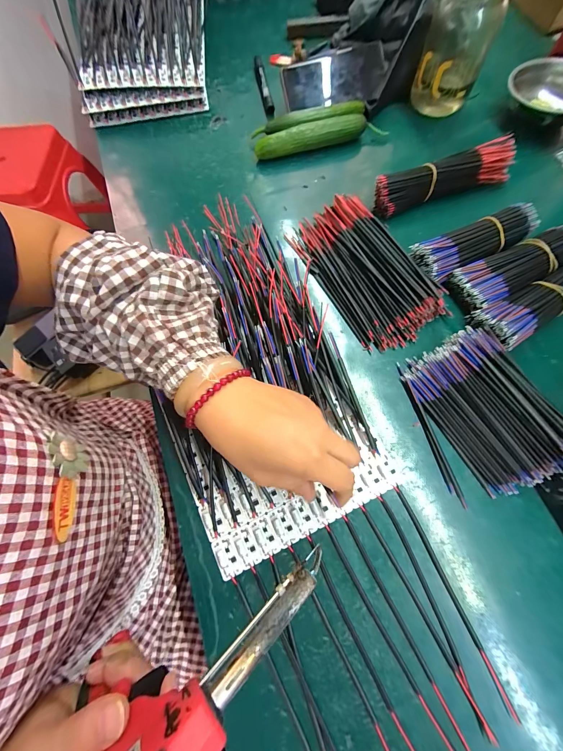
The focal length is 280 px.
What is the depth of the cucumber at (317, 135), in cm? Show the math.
Opposite edges: (253, 151), (369, 124)
Physical span parallel to the image plane ~ 18.2 cm
Apparent span = sqrt((369 - 253)**2 + (151 - 124)**2) = 119 px
Distance = focal length * physical span / apparent span = 280 * 18.2 / 119 = 42.8 cm
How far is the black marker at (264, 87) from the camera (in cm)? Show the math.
Opposite edges: (255, 56), (272, 119)
Physical span parallel to the image plane ~ 11.1 cm
Apparent span = sqrt((272 - 255)**2 + (119 - 56)**2) = 65 px
Distance = focal length * physical span / apparent span = 280 * 11.1 / 65 = 47.8 cm
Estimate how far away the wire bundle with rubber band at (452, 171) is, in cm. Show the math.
Opposite edges: (374, 200), (515, 154)
Physical span parallel to the image plane ~ 20.3 cm
Apparent span = sqrt((515 - 374)**2 + (200 - 154)**2) = 148 px
Distance = focal length * physical span / apparent span = 280 * 20.3 / 148 = 38.4 cm
